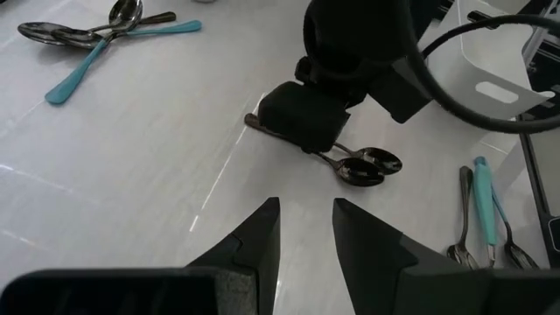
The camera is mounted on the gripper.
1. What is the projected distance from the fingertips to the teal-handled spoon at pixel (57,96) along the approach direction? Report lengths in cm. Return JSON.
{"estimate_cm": 19.1}
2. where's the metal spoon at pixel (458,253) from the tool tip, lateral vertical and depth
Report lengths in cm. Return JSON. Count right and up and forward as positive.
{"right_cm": 17.9, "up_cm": -14.3, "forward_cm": 15.5}
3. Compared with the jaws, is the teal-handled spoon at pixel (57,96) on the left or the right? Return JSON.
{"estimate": "left"}
